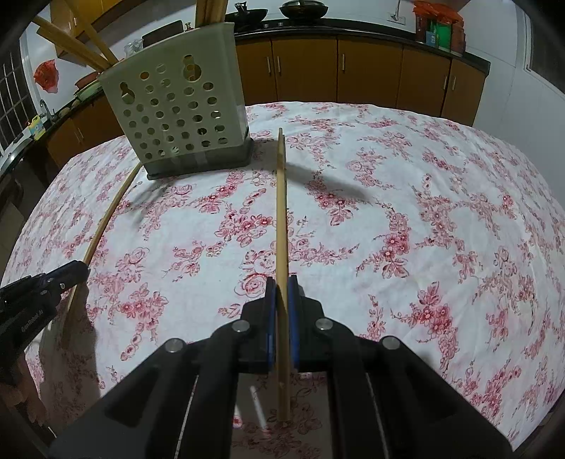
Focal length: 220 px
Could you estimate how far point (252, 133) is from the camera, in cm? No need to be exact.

26cm.

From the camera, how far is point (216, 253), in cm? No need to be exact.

15cm.

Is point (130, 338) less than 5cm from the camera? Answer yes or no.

No.

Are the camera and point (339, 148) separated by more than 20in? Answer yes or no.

No.

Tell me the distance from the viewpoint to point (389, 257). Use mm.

139mm.

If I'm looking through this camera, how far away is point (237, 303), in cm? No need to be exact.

13cm.

